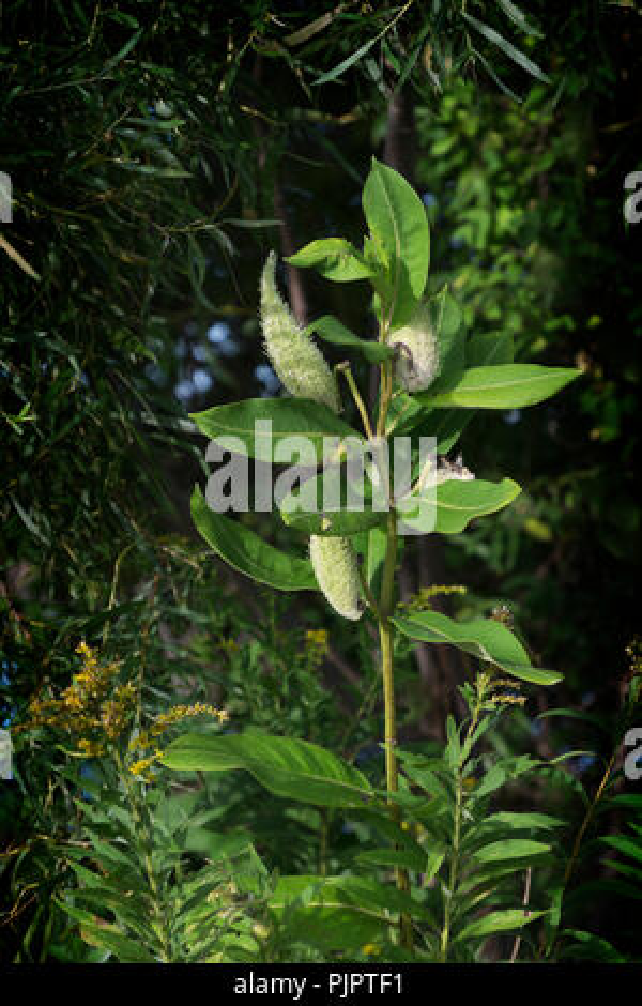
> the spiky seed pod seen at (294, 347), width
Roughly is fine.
Probably around 3 cm.
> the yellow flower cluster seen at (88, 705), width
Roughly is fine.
Probably around 8 cm.
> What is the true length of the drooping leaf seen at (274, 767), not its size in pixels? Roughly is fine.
13 cm, roughly.
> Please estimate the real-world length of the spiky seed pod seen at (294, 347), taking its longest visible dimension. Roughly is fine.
I'd put the spiky seed pod seen at (294, 347) at 11 cm.
